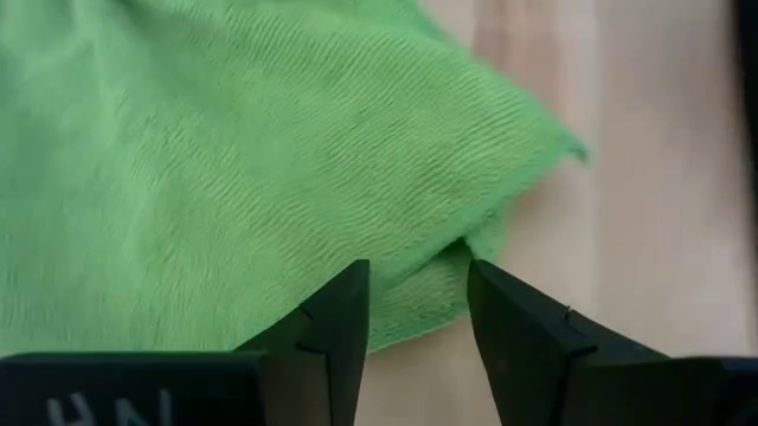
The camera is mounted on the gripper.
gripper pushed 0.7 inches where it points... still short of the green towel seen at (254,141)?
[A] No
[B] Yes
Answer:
B
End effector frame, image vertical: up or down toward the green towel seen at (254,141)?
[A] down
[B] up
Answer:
B
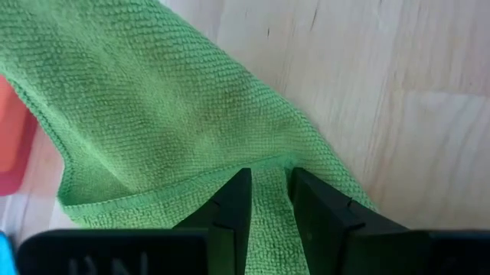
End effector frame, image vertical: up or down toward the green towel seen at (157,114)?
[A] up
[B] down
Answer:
A
